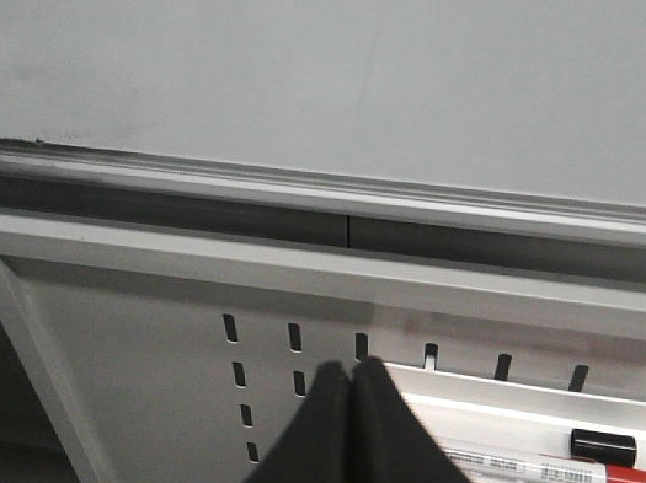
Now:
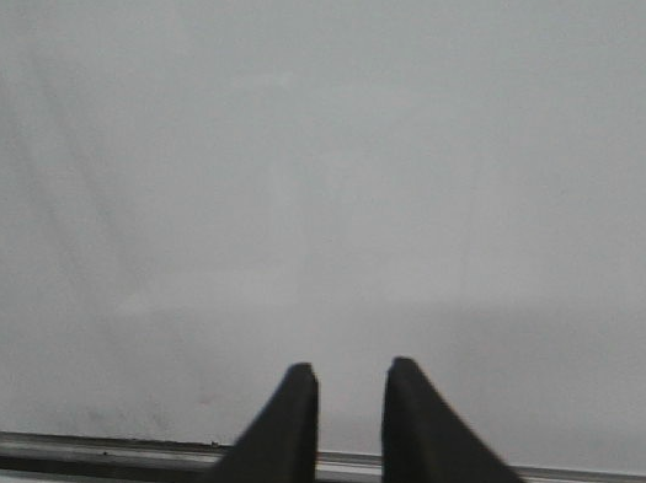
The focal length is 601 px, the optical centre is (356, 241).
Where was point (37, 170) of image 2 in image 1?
out of view
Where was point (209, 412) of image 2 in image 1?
[31, 94]
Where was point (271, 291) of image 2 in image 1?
out of view
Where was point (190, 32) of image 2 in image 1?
out of view
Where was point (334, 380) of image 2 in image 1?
[193, 53]
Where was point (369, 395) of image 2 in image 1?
[238, 78]
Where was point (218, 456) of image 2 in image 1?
[44, 158]
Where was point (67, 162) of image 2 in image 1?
out of view
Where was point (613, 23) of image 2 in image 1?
out of view
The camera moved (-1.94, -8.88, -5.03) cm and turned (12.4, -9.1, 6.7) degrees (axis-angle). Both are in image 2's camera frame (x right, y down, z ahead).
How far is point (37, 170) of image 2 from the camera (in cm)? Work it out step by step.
In image 1: out of view, so can't triangulate
Depth ≈ 30.8 cm
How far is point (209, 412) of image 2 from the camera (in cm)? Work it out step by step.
In image 1: (31, 94)
Lens distortion: small
Without the rotation = (31, 94) rotated by (-12.4, 9.1, -6.7) degrees = (145, 262)
Shift in y = 262 − 412 = -150 px
Pixels from centre = 262 − 241 = 21 px
Depth = (focal length × move down − pixels from centre × move ahead) ÷ shift = (601 × (-8.88) − 21 × (-5.03)) ÷ (-150) = (-5336.88 − (-105.63)) ÷ (-150) = -5231.25 ÷ (-150) = 34.9 cm
